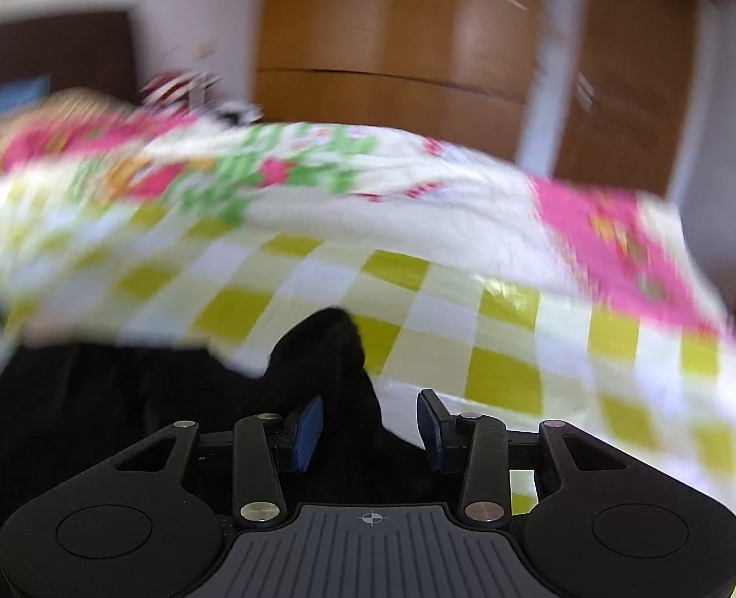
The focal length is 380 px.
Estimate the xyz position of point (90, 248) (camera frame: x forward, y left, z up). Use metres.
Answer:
(0.380, 0.344, 0.065)

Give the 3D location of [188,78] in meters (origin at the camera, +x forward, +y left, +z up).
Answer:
(1.368, 0.805, 0.991)

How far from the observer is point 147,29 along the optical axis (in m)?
1.225

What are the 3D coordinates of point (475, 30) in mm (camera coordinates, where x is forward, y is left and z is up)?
(1537, -534, 1366)

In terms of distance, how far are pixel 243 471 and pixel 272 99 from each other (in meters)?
2.421

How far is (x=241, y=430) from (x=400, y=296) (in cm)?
24.7

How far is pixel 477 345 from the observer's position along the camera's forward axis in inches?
10.92

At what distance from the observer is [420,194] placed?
1.785 feet

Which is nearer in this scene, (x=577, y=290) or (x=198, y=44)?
(x=577, y=290)

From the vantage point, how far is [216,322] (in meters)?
0.296

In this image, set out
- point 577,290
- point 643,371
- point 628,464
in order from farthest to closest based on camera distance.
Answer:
point 577,290 > point 643,371 > point 628,464

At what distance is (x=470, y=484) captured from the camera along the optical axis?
6.2cm

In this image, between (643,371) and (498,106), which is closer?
(643,371)

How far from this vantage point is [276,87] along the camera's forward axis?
79.48 inches

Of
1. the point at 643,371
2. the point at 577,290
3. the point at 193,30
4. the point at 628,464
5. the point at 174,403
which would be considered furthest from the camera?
the point at 193,30

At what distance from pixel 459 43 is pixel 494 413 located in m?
1.984

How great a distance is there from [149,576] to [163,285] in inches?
13.35

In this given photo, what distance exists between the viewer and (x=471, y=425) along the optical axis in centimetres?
9.0

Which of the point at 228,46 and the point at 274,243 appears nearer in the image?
the point at 274,243

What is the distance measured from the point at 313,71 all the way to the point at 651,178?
2.232 m

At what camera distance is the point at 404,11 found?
62.56 inches

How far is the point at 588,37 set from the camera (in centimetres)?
165.6

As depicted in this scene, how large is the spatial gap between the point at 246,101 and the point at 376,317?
7.722ft
